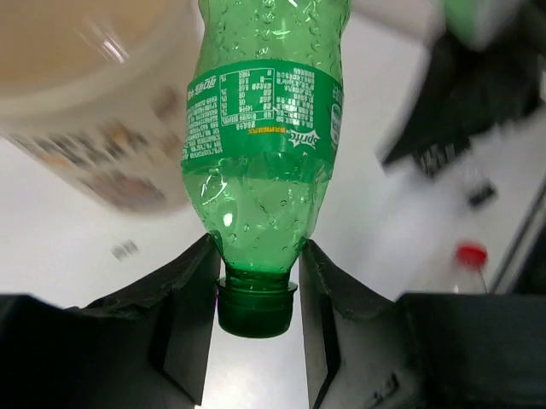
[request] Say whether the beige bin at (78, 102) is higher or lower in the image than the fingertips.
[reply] higher
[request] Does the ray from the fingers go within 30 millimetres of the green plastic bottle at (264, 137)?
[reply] nope
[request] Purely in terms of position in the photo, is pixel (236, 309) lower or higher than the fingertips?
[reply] lower
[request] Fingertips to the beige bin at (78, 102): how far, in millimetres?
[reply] 188 millimetres
